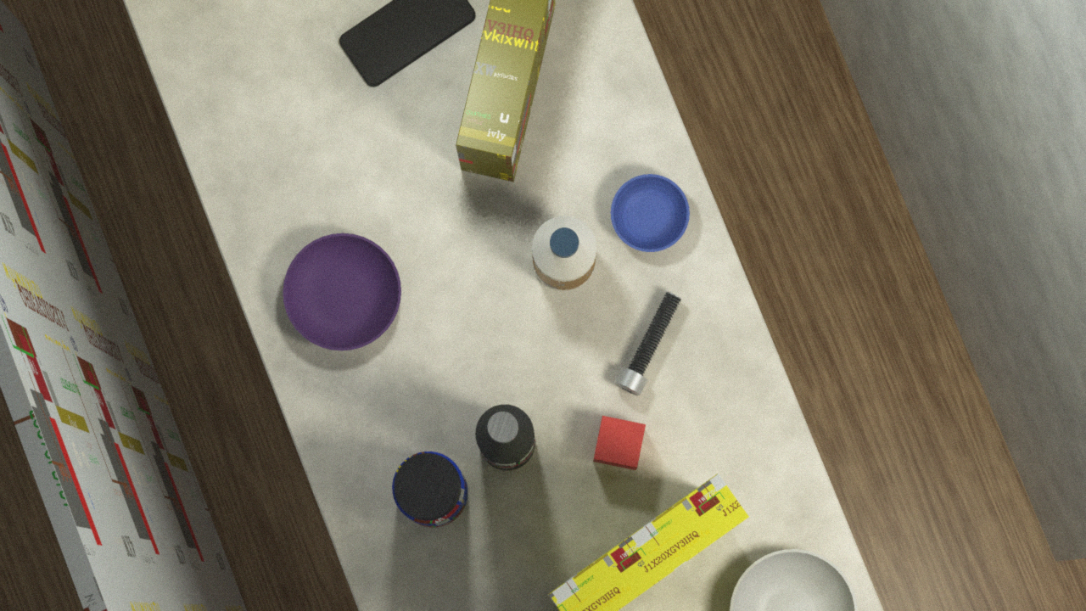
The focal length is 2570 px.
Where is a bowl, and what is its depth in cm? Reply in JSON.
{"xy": [650, 213], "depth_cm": 277.7}
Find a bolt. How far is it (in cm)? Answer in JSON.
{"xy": [647, 347], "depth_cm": 274.0}
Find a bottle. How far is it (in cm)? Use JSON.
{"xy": [563, 253], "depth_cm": 263.4}
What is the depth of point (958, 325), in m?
3.434
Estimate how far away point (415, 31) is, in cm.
279.9
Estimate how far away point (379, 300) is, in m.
2.766
